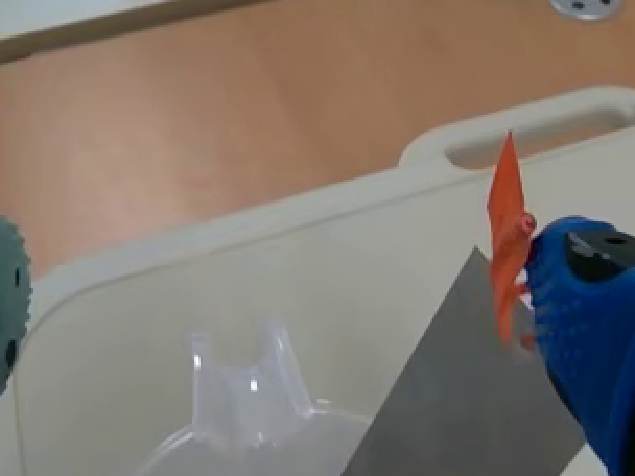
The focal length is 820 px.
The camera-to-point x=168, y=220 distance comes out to 26.0 inches.
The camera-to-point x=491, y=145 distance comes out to 15.2 inches.
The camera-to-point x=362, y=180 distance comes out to 14.2 inches.
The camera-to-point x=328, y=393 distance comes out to 11.8 inches.
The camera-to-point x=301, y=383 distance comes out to 11.9 inches.
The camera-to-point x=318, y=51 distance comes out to 31.0 inches.
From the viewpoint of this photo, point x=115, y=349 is 12.4 inches away.
